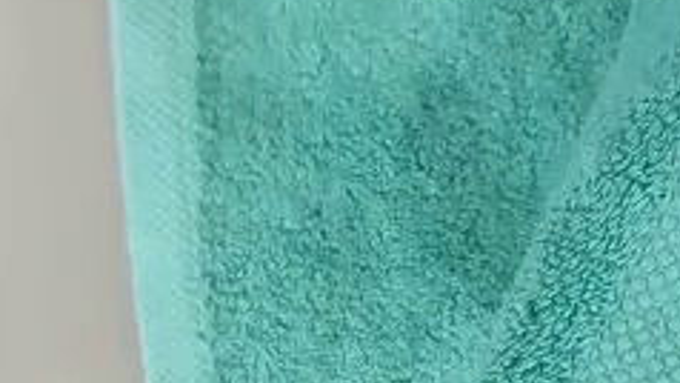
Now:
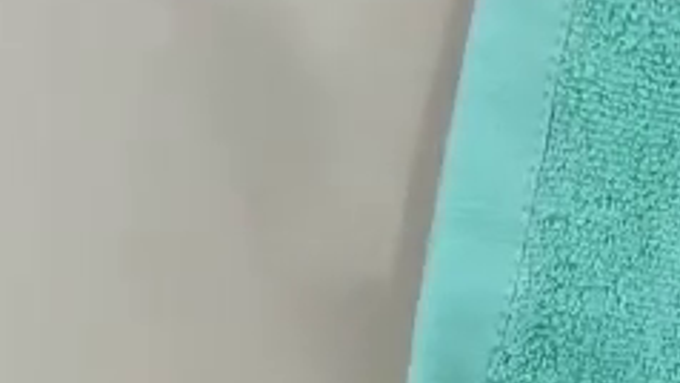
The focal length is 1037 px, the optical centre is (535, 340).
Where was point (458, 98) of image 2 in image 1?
[123, 204]
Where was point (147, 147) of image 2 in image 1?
out of view
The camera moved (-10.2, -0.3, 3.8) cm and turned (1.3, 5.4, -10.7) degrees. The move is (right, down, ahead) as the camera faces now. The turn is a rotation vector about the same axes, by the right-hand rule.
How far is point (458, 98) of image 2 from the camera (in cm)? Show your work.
Same point in image 1: (123, 204)
Lens distortion: too large to triangulate
Depth ≈ 19.4 cm
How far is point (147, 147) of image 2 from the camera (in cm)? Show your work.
Same point in image 1: out of view, so can't triangulate
Depth ≈ 19.8 cm
